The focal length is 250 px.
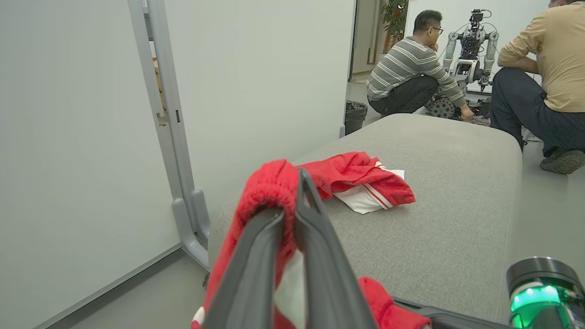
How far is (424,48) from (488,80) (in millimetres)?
876

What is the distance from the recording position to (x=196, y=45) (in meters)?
0.671

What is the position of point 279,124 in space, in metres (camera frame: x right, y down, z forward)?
(-0.051, -0.163, 1.016)

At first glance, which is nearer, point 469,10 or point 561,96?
point 561,96

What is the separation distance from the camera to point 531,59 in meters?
1.334

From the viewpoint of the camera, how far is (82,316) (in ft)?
2.093

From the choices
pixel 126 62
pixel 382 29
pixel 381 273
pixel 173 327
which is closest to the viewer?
pixel 381 273

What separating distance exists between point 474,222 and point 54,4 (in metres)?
0.894

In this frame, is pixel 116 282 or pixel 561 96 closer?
pixel 116 282

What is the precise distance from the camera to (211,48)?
0.706 m

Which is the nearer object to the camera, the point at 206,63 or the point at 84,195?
the point at 84,195

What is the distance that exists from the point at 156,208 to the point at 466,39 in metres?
2.526

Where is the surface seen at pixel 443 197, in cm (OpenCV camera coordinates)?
(32.0, 7.1, 54.5)

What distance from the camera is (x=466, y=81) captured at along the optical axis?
2.148 metres

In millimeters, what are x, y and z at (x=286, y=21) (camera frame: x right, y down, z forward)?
(-19, -507, 887)

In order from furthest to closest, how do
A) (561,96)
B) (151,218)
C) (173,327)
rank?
1. (561,96)
2. (151,218)
3. (173,327)

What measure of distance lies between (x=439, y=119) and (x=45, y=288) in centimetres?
137.7

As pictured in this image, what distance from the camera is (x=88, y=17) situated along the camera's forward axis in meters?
0.477

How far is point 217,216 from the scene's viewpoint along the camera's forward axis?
0.561 m

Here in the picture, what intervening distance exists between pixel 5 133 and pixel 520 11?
371.5 centimetres

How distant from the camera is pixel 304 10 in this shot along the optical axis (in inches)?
36.67

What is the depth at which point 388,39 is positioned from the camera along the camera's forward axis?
401.1 cm

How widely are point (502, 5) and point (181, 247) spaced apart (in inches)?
139.72
